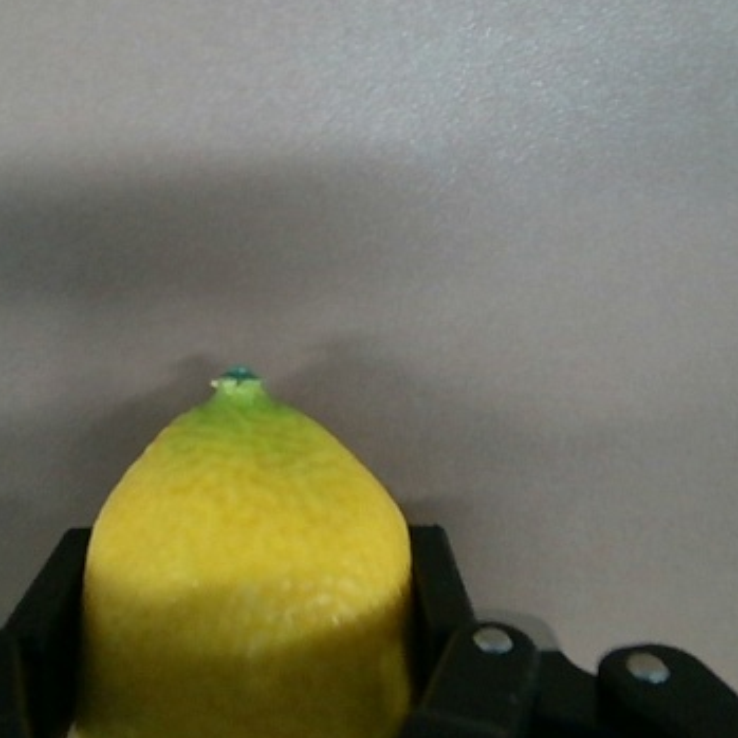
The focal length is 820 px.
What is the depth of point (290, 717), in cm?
11.4
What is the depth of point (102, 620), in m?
0.125
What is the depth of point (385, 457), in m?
0.173
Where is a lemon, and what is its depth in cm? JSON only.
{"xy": [246, 576], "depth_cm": 12.0}
